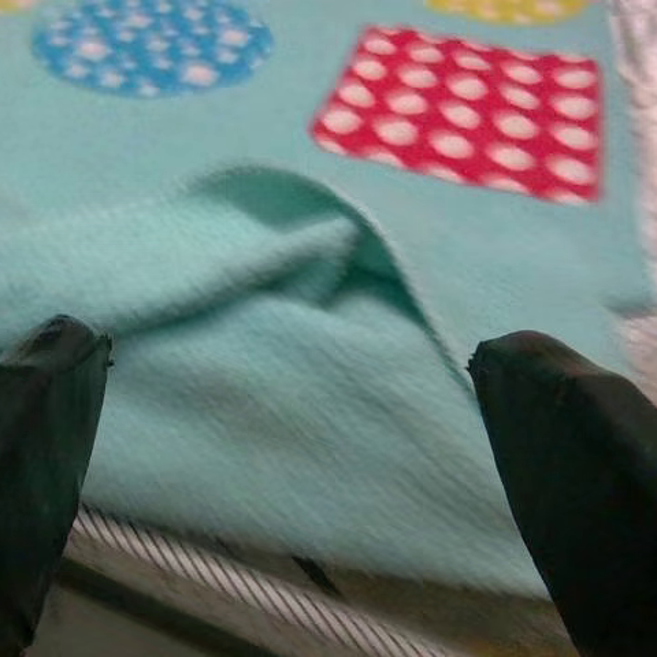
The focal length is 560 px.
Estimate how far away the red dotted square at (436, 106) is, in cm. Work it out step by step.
Actual size ≈ 13.3 cm
Edge pixels: (335, 90), (600, 134)
Size in pixels = √((600 − 335)² + (134 − 90)²) = 269 px
Distance = focal length × actual size ÷ size in pixels = 560 × 13.3 ÷ 269 = 27.7 cm
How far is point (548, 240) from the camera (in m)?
0.224
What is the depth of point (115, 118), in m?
0.267
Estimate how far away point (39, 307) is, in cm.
16.0
